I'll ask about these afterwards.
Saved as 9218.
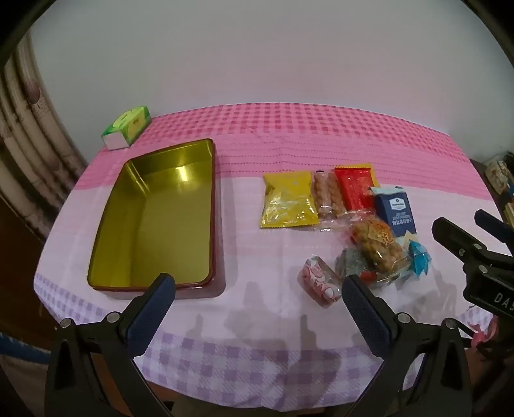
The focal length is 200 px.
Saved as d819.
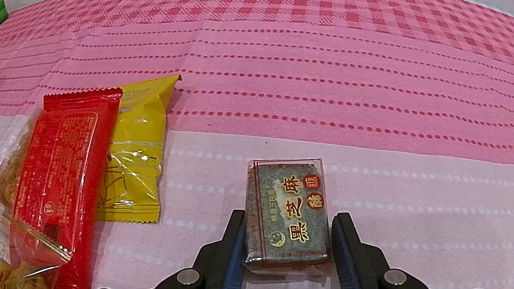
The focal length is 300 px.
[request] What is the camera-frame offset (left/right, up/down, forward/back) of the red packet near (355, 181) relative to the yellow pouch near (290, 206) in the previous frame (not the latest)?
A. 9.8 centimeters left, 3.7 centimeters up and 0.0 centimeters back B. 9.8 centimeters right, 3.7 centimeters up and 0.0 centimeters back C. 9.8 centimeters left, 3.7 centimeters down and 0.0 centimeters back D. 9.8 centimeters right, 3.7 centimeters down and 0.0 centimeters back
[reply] B
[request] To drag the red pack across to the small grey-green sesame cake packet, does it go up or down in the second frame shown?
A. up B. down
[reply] B
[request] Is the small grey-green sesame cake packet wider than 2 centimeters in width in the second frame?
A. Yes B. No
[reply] A
